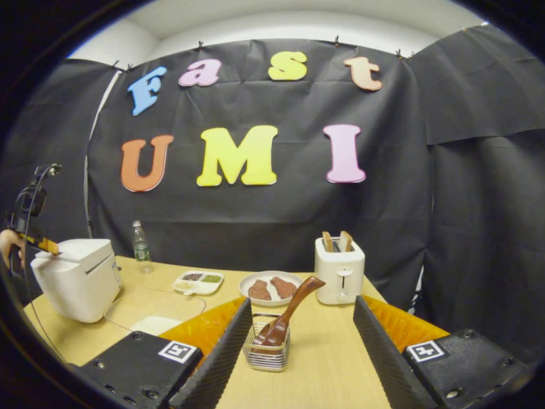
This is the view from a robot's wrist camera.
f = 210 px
How far is the spot at pixel (232, 254) to the chopstick holder at (267, 352)?
[A] 923 mm
[B] 636 mm
B
is the chopstick holder at (267, 352) further away than 450 mm from cam
[A] Yes
[B] No
B
Which of the two, the spot at pixel (448, 212) or the spot at pixel (416, 244), is further from the camera?
[A] the spot at pixel (416, 244)
[B] the spot at pixel (448, 212)
A
Please tell me whether the spot at pixel (224, 110) or the spot at pixel (463, 238) is farther from the camera.
[A] the spot at pixel (224, 110)
[B] the spot at pixel (463, 238)
A
Checking: how far is the spot at pixel (168, 89) from my camera right now?
[A] 515 mm
[B] 850 mm
B
What's the z-distance of the spot at pixel (232, 254) from the camera?
[A] 8576 mm
[B] 878 mm
[C] 1877 mm
[D] 4012 mm
B
Quick one: depth of the spot at pixel (367, 202)?
[A] 590 mm
[B] 1165 mm
[C] 829 mm
C
